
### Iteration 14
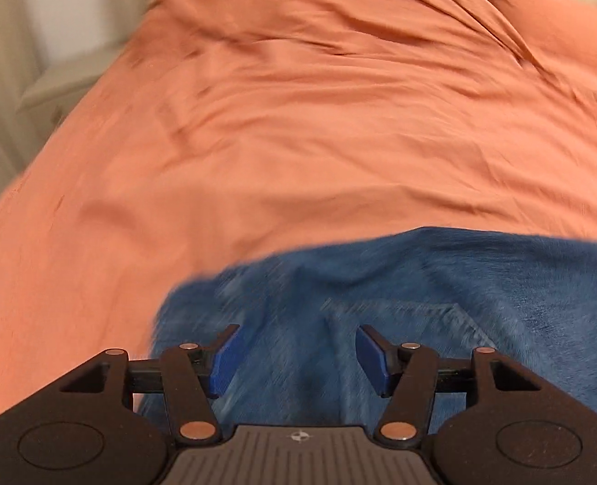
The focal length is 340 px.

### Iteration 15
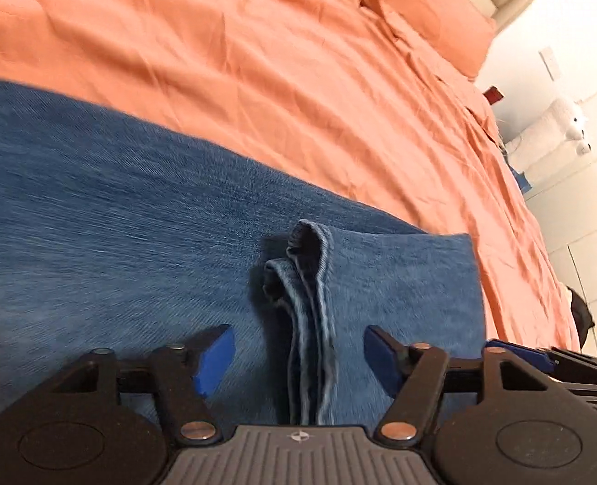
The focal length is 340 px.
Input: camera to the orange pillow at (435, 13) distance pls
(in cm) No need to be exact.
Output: 79 cm
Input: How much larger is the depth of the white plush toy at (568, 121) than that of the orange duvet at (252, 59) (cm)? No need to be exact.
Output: 100 cm
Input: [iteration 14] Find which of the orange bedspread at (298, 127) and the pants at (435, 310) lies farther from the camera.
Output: the orange bedspread
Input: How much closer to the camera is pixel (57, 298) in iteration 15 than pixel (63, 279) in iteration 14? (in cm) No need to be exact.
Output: 18 cm
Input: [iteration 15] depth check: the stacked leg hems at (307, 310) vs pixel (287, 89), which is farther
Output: pixel (287, 89)
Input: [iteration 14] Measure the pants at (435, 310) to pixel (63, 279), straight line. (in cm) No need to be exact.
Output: 36 cm
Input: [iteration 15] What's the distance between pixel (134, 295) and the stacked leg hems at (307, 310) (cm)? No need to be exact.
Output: 8 cm
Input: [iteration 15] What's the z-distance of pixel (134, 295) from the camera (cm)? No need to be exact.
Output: 13 cm
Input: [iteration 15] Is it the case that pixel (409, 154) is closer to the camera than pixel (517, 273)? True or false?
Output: true
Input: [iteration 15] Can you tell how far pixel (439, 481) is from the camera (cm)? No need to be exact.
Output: 5 cm
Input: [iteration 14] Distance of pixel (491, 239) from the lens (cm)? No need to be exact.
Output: 31 cm
